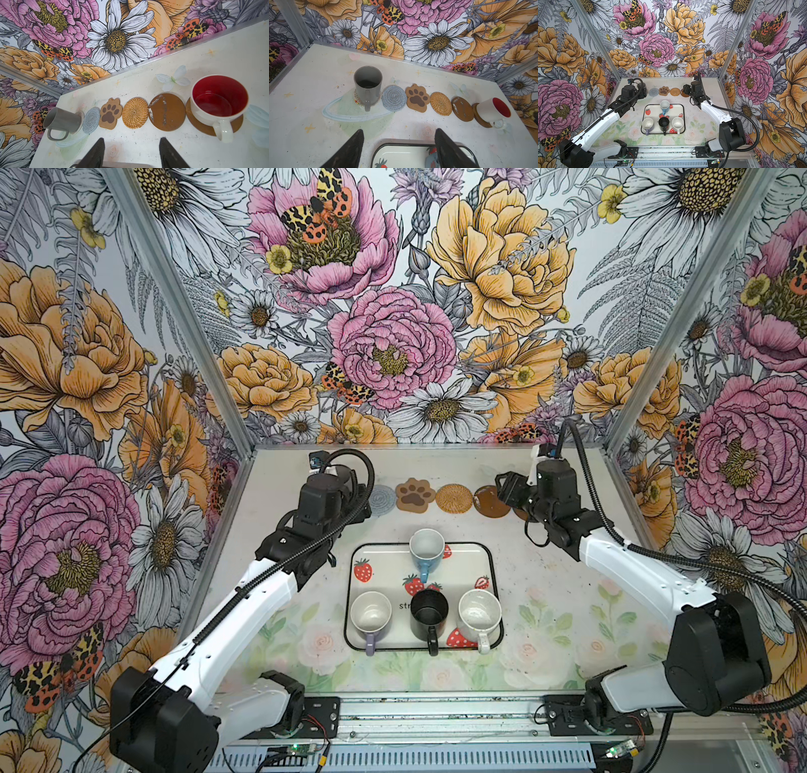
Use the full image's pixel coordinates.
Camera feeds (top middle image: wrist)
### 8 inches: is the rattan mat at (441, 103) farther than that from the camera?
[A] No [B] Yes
[B]

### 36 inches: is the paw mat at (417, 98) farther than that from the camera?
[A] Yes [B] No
[B]

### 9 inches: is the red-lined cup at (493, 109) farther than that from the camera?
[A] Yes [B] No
[A]

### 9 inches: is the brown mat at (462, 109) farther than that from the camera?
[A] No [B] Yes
[B]

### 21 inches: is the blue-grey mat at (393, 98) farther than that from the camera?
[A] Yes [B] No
[B]

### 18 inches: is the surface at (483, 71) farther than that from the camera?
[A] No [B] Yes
[B]

